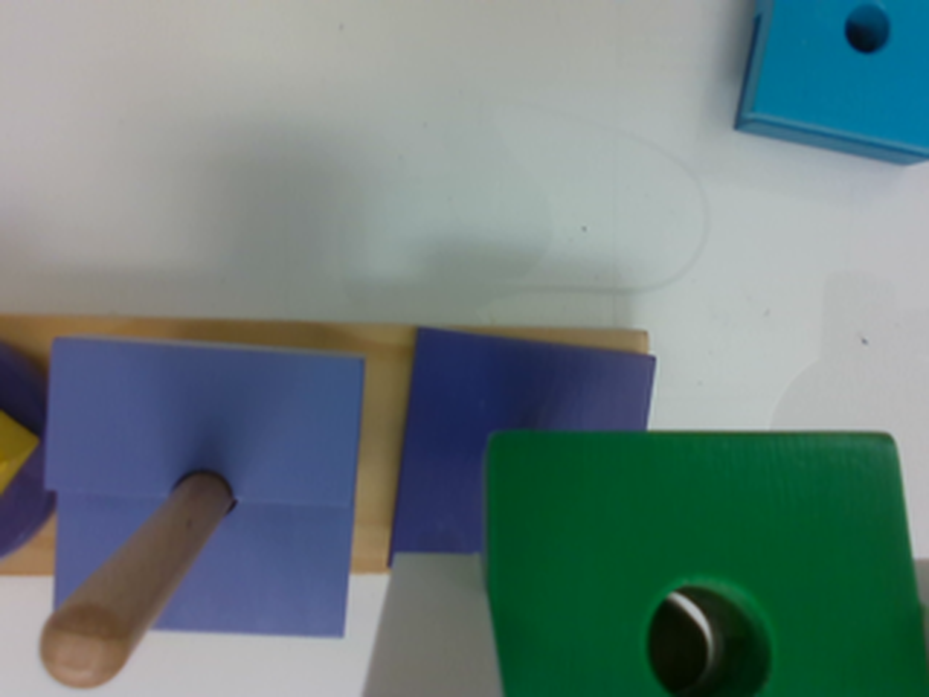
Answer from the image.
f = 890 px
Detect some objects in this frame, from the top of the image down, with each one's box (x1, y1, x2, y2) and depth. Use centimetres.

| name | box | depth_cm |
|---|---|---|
| blue rectangular block | [737, 0, 929, 163] | 30.5 |
| wooden peg board | [0, 317, 647, 575] | 30.2 |
| blue rectangular block | [392, 328, 656, 555] | 29.0 |
| blue rectangular block | [46, 337, 363, 505] | 22.5 |
| purple square block | [46, 340, 363, 636] | 22.5 |
| purple round block | [0, 343, 55, 558] | 27.4 |
| yellow block | [0, 412, 38, 494] | 26.2 |
| blue rectangular block | [55, 494, 354, 636] | 23.9 |

